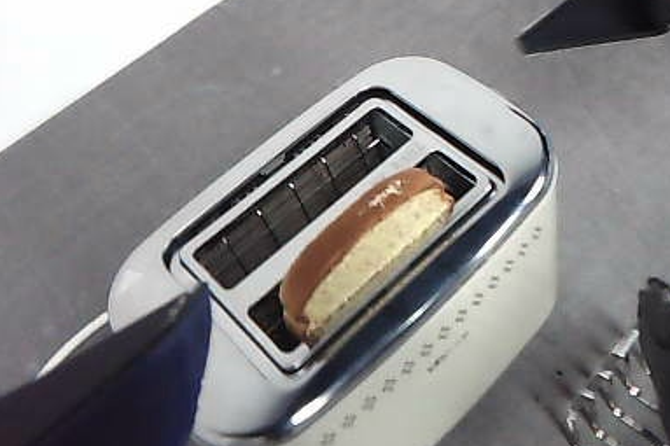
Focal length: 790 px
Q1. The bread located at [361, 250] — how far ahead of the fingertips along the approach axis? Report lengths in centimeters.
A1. Approx. 25.2 cm.

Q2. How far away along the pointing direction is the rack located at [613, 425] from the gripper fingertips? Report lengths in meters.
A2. 0.314 m in the pointing direction.

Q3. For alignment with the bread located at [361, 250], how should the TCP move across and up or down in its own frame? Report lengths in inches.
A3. It's 1.3 in to the left and 4.8 in down in the gripper's frame.

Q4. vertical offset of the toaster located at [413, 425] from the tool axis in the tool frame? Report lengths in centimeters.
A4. Go 24.6 cm down.

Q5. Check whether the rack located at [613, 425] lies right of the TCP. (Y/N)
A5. Y

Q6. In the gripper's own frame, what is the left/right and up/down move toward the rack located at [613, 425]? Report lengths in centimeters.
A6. In the tool frame, pointing the fingers straight at the rack located at [613, 425] calls for a shift of 12.4 cm to the right and 28.5 cm down.

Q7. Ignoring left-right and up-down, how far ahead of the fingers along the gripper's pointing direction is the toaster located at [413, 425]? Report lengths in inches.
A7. Still 10.5 in.

